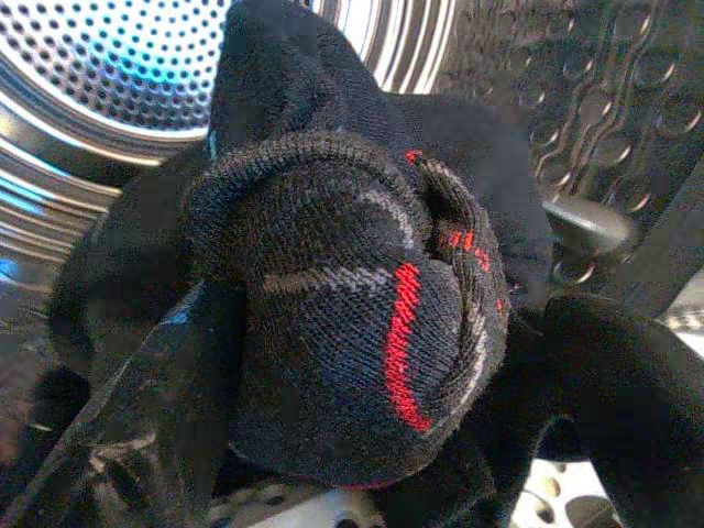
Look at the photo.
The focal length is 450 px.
does point (1, 230) sit closer to the lens than the balled black sock at (353, 330) does
Yes or no?
Answer: no
Give the depth of point (627, 421) relative to the camera. Use cm. Reply in plain English.
Answer: Point (627, 421) appears at a camera distance of 7.2 cm.
Tell me how far into the scene point (305, 396) sits, measured from the camera. Use cm. Reply in plain English.
Answer: The distance between the camera and point (305, 396) comes out to 7.1 cm.
Tell me the distance from the camera to point (380, 178). Use cm. Reply in plain English.
Answer: The camera depth at point (380, 178) is 7.3 cm.
which of point (331, 301) and point (44, 48) does the camera see from farther away
Reply in plain English.
Answer: Between point (331, 301) and point (44, 48), the one lying at greater depth is point (44, 48).
In this picture, how far from the camera is point (173, 108) (cm)? Reply in plain English.
Answer: The depth of point (173, 108) is 48.9 cm.
